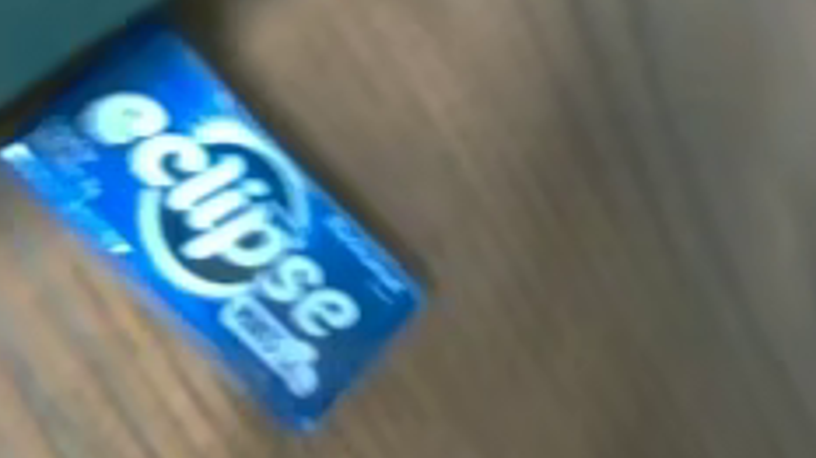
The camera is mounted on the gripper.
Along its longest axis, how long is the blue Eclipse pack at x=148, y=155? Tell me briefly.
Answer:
Around 3.0 inches long.
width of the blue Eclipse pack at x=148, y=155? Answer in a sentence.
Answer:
I'd say 1.4 inches.
